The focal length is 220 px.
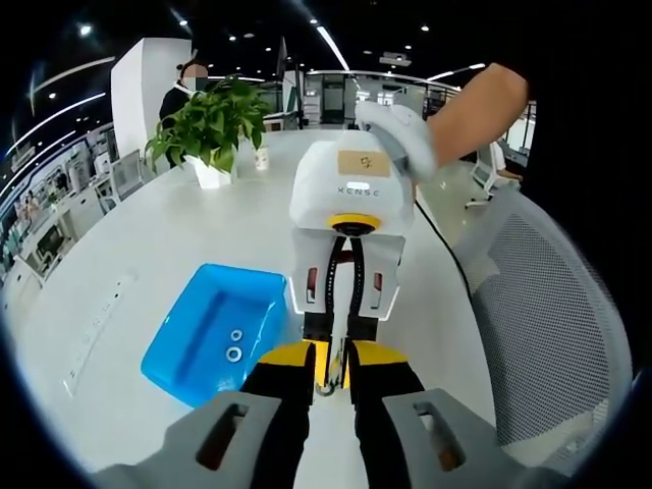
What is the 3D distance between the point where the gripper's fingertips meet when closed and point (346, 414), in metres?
0.112

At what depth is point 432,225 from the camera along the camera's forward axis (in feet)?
1.351

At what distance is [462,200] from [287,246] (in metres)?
2.718

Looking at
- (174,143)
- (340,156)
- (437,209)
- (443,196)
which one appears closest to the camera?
(340,156)

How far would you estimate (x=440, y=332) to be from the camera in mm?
226

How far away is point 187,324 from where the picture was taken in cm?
20.3

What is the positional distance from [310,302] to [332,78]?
20.553 ft

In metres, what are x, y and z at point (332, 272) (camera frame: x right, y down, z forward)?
(0.002, 0.021, 0.159)

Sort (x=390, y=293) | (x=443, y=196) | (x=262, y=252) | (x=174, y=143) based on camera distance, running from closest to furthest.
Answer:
1. (x=390, y=293)
2. (x=262, y=252)
3. (x=174, y=143)
4. (x=443, y=196)

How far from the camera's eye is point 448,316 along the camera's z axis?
0.244m

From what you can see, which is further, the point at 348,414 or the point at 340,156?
the point at 348,414

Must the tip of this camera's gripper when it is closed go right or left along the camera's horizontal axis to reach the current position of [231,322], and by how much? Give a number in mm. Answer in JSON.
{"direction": "left", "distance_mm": 126}

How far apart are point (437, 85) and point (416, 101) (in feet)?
2.761

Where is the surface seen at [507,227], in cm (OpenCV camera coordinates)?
(27.6, -2.7, 24.9)

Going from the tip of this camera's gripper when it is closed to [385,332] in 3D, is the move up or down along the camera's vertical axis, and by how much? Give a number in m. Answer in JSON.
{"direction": "down", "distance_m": 0.045}

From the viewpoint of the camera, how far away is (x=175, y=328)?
183mm

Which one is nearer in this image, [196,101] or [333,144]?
[333,144]

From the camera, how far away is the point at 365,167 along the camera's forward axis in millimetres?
95

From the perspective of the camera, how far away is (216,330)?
224mm

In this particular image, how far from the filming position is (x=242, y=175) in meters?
0.670

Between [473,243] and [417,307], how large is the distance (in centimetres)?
17.0

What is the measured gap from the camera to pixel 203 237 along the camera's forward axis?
0.382 metres

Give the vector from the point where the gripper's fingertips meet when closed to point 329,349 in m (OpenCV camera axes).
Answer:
(-0.004, 0.023, 0.038)

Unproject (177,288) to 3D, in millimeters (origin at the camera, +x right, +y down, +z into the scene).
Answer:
(-241, 70, 274)

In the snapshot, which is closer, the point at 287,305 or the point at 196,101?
the point at 287,305

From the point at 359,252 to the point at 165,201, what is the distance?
69.8cm

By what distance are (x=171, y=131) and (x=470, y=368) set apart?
30.90 inches
